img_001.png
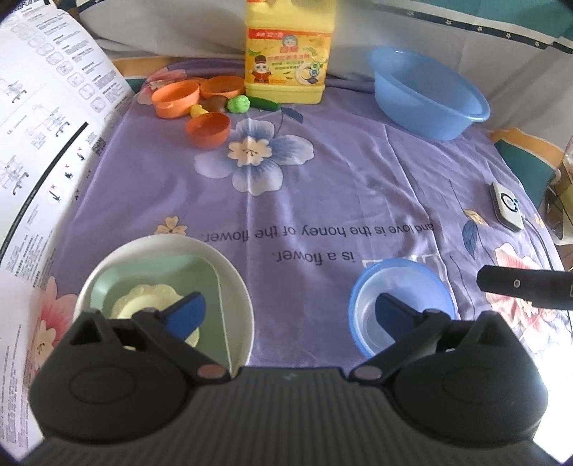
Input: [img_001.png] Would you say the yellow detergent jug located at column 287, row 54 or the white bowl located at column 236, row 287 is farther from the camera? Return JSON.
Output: {"value": "yellow detergent jug"}
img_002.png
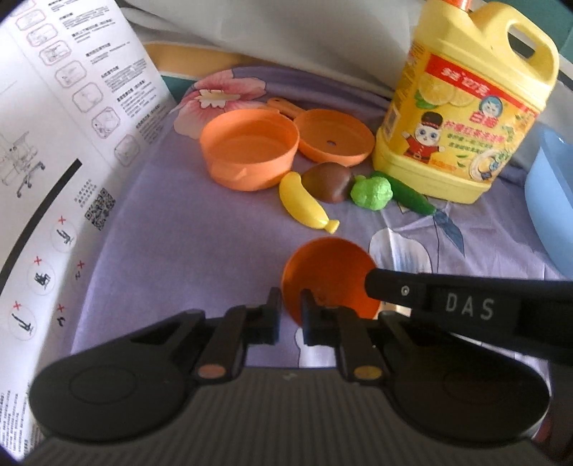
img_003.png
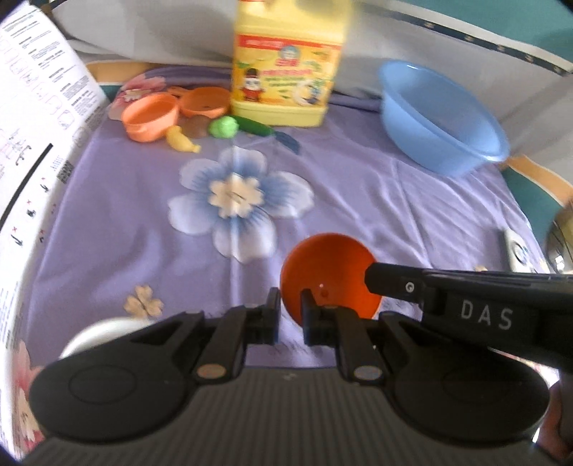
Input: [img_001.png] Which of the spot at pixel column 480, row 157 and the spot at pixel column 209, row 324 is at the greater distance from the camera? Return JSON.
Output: {"value": "spot at pixel column 480, row 157"}
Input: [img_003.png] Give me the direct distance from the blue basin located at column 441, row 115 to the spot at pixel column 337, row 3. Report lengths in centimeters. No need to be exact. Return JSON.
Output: {"value_cm": 35}
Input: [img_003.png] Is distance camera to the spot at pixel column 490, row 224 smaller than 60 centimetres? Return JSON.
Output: {"value": true}
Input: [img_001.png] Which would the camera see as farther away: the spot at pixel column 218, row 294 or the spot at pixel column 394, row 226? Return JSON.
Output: {"value": "spot at pixel column 394, row 226"}
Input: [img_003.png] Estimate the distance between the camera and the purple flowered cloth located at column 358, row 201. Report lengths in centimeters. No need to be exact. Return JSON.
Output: {"value_cm": 33}
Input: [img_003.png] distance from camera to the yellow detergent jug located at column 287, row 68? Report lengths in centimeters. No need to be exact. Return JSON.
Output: {"value_cm": 32}
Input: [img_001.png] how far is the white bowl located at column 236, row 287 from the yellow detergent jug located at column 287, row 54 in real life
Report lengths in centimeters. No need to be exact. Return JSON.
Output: {"value_cm": 38}
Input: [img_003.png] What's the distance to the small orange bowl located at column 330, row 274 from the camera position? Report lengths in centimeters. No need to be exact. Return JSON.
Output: {"value_cm": 17}
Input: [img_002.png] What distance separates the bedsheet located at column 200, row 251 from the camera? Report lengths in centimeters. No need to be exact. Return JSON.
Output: {"value_cm": 20}
